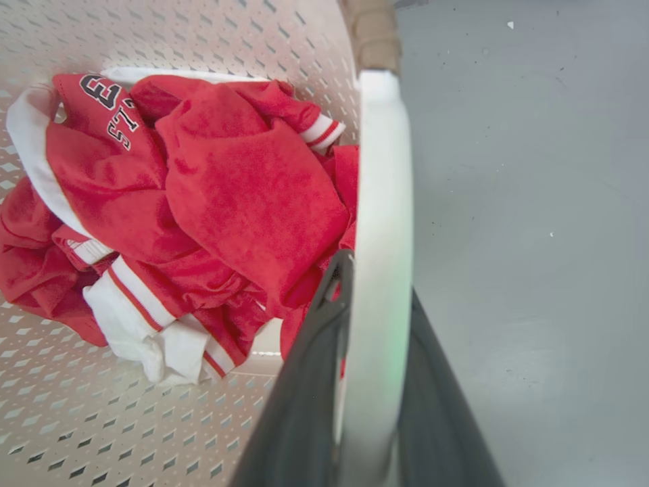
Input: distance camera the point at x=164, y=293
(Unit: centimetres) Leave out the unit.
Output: 20
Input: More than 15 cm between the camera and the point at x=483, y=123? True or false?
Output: True.
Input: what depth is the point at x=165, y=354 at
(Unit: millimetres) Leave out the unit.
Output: 214
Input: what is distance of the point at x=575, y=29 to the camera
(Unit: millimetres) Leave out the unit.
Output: 228
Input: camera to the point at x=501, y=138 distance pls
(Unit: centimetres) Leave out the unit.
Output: 25
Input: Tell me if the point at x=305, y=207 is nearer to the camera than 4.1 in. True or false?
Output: False.
